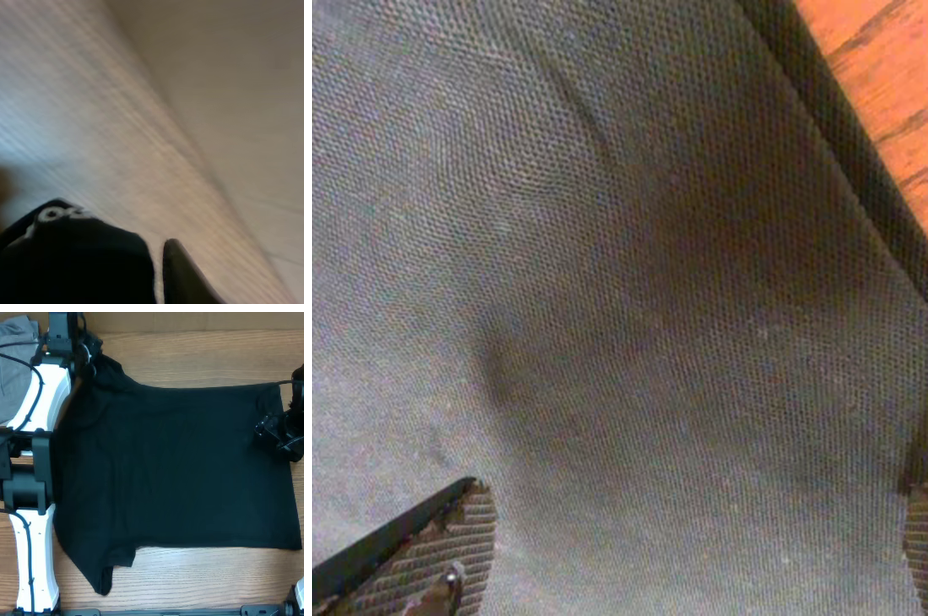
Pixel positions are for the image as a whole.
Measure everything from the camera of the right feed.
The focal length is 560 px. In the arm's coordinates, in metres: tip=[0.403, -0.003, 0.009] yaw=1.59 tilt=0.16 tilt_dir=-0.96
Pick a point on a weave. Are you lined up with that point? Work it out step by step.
Weave: pixel (669, 257)
Where the gripper would land: (709, 442)
Error right in the image ≈ -0.007 m
Error up in the image ≈ 0.039 m
Image right, in the arm's axes = (cos(yaw), sin(yaw)) = (cos(1.59), sin(1.59)) = (-0.019, 1.000)
Image up, in the arm's axes = (-sin(yaw), cos(yaw)) = (-1.000, -0.019)
Move = error right × image right + error up × image up = -0.007 × (-0.019, 1.000) + 0.039 × (-1.000, -0.019) = (-0.039, -0.008) m
New position = tip + move = (0.403, -0.003) + (-0.039, -0.008) = (0.364, -0.011) m
Distance to move = √((-0.039)² + (-0.008)²) = 0.040 m
Lined up (within 0.02 m)? 0.040 ≥ 0.02, so no
